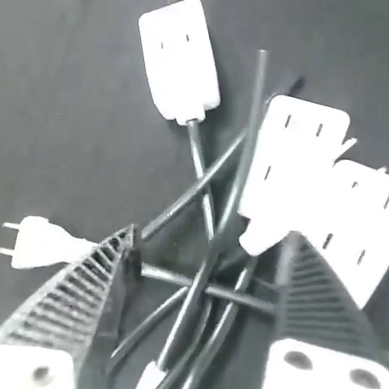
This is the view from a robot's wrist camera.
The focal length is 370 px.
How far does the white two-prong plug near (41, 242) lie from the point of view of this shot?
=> 17 cm.
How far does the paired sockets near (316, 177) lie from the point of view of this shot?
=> 14 cm.
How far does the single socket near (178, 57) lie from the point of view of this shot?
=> 17 cm.
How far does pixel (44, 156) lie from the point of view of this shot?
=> 18 cm.
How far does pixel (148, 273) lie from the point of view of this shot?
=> 16 cm.
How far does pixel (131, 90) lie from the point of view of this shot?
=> 18 cm.
